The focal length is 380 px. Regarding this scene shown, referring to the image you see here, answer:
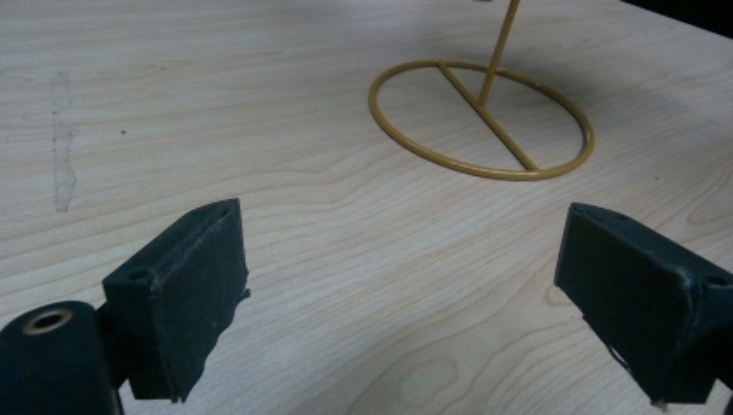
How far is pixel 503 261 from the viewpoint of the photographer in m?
0.18

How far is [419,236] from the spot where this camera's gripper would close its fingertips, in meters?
0.08

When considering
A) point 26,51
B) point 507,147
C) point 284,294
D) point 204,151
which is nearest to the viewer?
point 284,294

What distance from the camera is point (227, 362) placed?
0.14 m

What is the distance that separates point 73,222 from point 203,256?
145mm

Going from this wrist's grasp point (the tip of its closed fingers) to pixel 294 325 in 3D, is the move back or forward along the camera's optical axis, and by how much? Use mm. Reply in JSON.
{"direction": "forward", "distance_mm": 34}

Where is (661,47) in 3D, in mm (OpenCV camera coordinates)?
(347, -189, 439)

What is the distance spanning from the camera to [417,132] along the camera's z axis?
0.26 meters

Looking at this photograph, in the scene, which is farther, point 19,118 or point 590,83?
point 590,83

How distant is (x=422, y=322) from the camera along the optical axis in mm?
153

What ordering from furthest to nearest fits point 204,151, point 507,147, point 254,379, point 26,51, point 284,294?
point 26,51, point 507,147, point 204,151, point 284,294, point 254,379

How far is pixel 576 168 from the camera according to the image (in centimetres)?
24.1

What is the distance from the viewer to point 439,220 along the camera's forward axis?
0.20 m

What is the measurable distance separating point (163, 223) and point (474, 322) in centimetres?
14.9

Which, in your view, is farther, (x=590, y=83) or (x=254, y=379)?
(x=590, y=83)

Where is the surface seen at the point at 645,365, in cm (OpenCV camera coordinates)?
(5.3, 3.0, 7.0)

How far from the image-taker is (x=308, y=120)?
0.840 ft

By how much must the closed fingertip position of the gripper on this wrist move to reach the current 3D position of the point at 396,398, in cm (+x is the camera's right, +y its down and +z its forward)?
(0.1, 5.9, 1.7)

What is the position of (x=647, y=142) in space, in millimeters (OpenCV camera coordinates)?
(206, -48, 273)

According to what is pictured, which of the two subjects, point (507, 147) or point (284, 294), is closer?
point (284, 294)

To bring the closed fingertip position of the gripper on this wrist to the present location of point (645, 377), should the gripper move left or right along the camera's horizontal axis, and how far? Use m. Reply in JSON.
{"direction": "right", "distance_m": 0.043}

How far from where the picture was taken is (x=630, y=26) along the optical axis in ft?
1.61

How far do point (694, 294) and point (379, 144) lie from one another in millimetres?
196

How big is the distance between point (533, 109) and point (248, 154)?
218 mm

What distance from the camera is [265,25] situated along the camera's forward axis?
369mm

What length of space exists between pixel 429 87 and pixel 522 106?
0.247 ft

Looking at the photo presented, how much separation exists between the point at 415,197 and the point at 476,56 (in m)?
0.22
